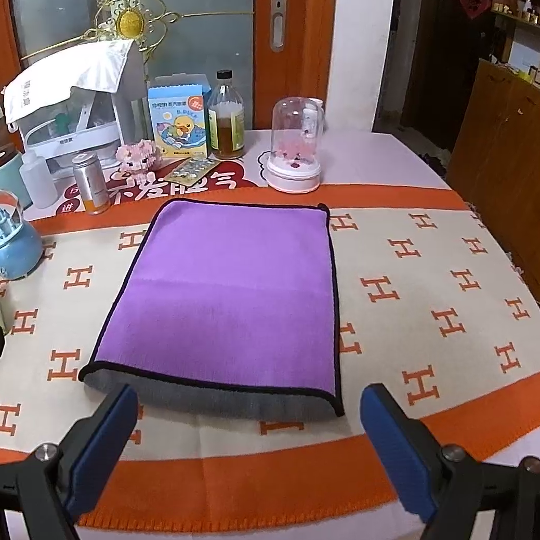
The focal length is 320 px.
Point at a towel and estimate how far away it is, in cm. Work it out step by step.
Location: (223, 322)
Edge pixels: (113, 304), (338, 315)
Apparent span = √((338 - 113)² + (315 - 304)²) = 225 px
Actual span ≈ 29.4 cm
Distance = focal length · actual span / apparent span = 320 · 29.4 / 225 = 41.8 cm
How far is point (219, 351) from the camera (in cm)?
36.1
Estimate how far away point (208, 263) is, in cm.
44.2
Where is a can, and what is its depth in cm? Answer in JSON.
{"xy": [90, 181], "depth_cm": 48.3}
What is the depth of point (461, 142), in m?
1.694
